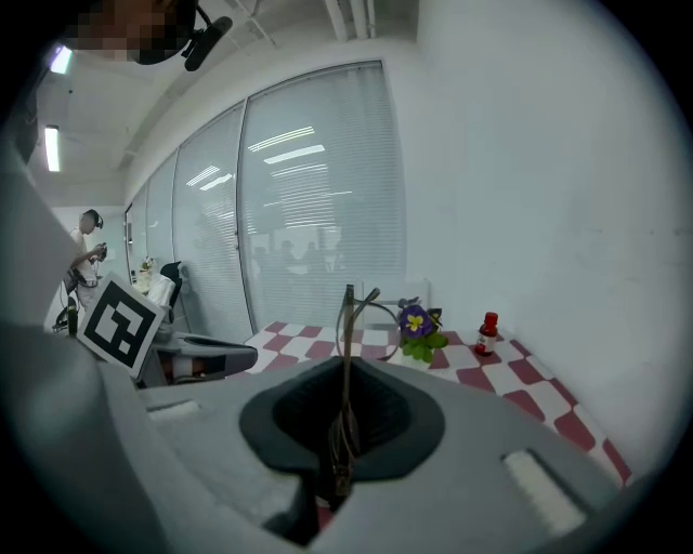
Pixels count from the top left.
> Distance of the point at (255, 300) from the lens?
1.104 metres
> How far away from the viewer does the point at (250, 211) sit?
0.981 metres
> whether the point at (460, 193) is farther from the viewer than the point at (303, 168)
no
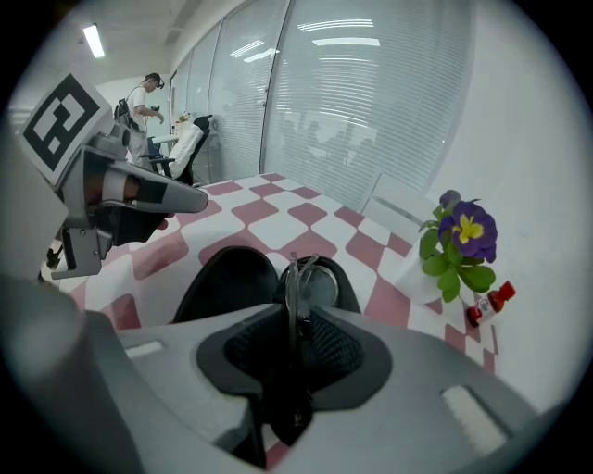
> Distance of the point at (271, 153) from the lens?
0.956 metres
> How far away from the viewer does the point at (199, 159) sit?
1.751 metres
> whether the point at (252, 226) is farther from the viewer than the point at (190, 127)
no
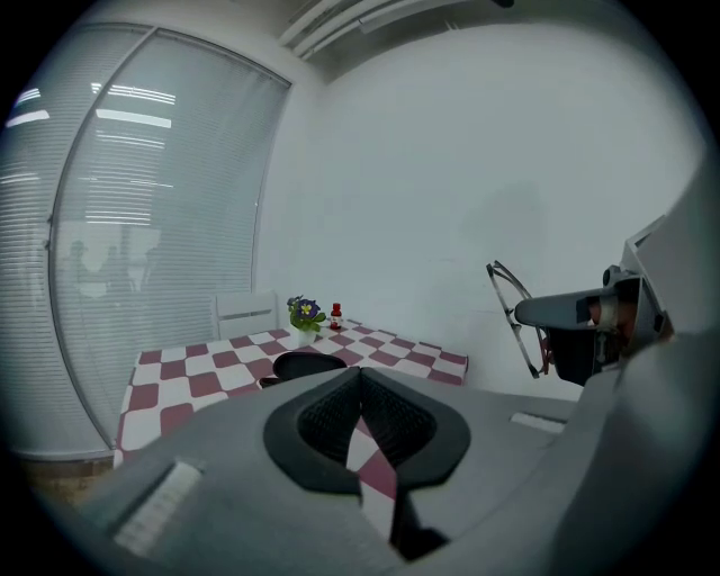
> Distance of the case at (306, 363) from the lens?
0.378 metres
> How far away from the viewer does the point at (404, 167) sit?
0.633 metres
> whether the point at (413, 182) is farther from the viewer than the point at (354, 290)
no
